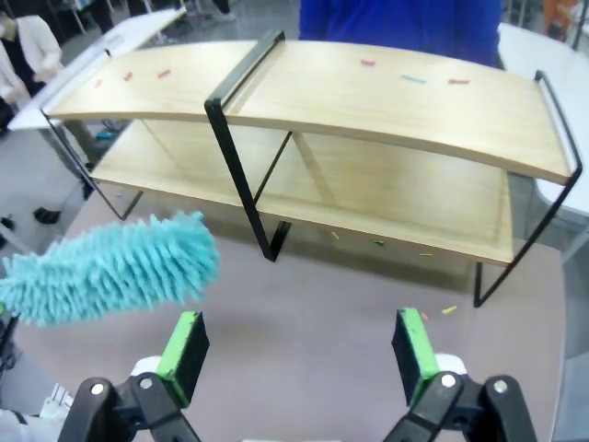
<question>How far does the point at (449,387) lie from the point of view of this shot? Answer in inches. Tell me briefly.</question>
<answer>The camera is separated from the point at (449,387) by 3.2 inches.</answer>
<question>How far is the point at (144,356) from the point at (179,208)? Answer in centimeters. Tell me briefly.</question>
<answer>The 3D distance between the point at (144,356) and the point at (179,208) comes to 34.8 centimeters.</answer>
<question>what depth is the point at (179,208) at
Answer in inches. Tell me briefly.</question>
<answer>The estimated depth of the point at (179,208) from the camera is 29.5 inches.</answer>
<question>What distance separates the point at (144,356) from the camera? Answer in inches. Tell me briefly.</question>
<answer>The point at (144,356) appears at a camera distance of 22.0 inches.</answer>
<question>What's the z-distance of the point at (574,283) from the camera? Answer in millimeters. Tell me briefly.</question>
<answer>The distance between the lens and the point at (574,283) is 1222 millimeters.</answer>
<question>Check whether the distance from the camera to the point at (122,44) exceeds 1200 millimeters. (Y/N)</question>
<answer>Y.</answer>
